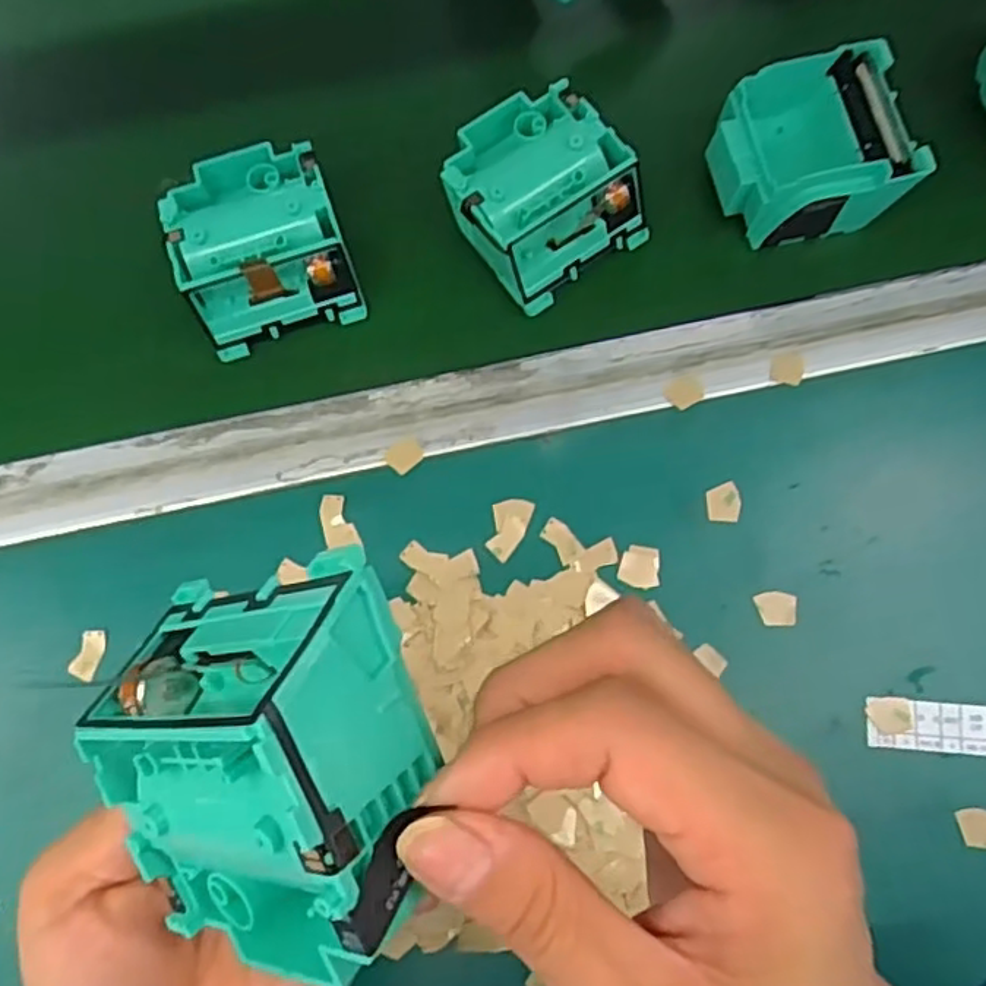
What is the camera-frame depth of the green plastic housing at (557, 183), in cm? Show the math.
Edges: (471, 121), (577, 279)
Real size across the line of sight ≈ 8.8 cm
Size in the image = sqrt((577 - 471)^2 + (279 - 121)^2) = 190 px
Focal length ≈ 840 px
Depth = focal length * real size / size in the image = 840 * 8.8 / 190 = 38.9 cm
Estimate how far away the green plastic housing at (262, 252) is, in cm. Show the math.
Edges: (216, 156), (277, 338)
Real size across the line of sight ≈ 9.0 cm
Size in the image = sqrt((277 - 216)^2 + (338 - 156)^2) = 192 px
Depth = focal length * real size / size in the image = 840 * 9.0 / 192 = 39.4 cm
